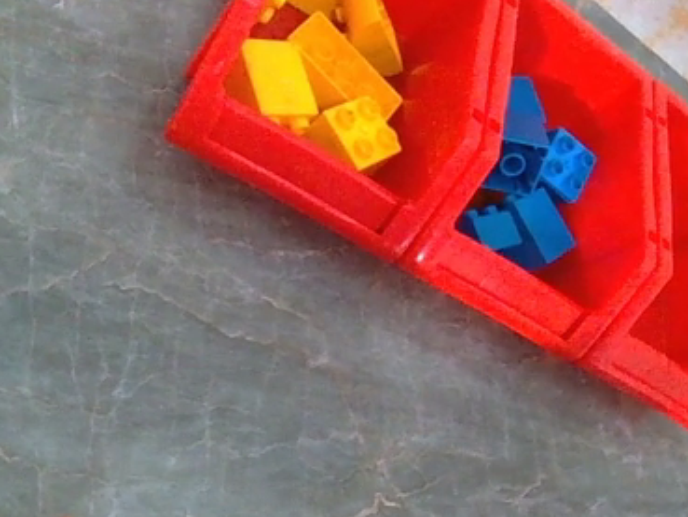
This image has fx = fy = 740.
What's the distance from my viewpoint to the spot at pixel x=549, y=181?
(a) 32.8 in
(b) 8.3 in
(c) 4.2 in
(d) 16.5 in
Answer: (d)
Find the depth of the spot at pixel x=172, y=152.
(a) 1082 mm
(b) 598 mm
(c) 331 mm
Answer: (c)
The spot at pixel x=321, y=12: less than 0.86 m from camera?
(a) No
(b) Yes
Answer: (b)
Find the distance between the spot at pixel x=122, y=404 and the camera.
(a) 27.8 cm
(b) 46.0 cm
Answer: (a)
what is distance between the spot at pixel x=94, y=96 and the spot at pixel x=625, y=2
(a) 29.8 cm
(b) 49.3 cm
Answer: (b)
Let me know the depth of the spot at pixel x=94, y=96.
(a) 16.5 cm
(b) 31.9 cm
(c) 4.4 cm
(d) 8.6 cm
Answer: (b)
